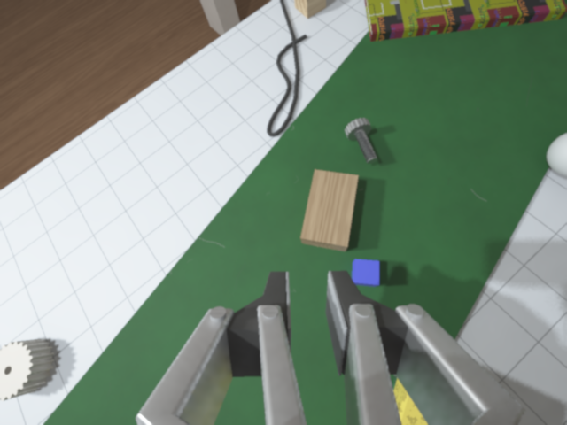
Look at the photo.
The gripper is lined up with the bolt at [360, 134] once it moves seven centimetres to the right and three centimetres up.
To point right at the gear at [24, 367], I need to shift twenty-two centimetres to the left and fourteen centimetres down.
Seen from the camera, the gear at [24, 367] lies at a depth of twenty-two centimetres.
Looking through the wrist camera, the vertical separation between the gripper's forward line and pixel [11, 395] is fifteen centimetres down.
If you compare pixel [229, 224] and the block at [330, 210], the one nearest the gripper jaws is the block at [330, 210].
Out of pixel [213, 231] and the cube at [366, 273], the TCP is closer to the cube at [366, 273].
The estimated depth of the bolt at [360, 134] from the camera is twenty-six centimetres.
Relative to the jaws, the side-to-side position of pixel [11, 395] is twenty-three centimetres to the left.
